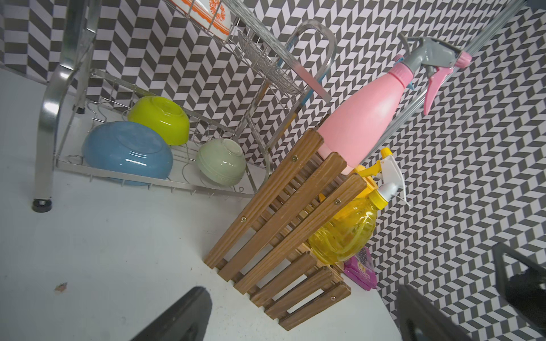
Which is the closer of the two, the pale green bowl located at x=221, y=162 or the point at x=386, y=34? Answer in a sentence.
It's the pale green bowl located at x=221, y=162.
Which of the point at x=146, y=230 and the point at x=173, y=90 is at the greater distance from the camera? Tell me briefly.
The point at x=173, y=90.
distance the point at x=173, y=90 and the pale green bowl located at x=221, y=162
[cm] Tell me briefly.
Just about 23.4 cm.
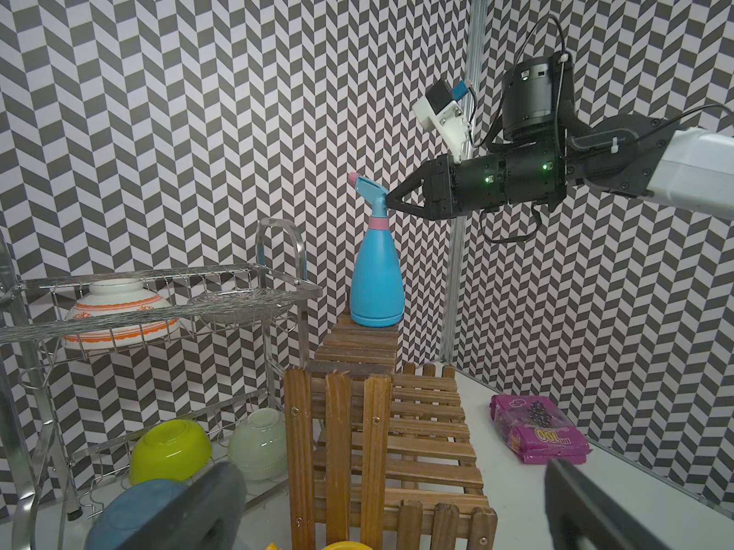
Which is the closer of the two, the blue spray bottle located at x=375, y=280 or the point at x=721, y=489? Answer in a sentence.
It's the blue spray bottle located at x=375, y=280.
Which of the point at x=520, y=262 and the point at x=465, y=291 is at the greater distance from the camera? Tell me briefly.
The point at x=465, y=291.
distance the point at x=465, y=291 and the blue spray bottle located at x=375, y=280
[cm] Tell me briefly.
Just about 58.6 cm.
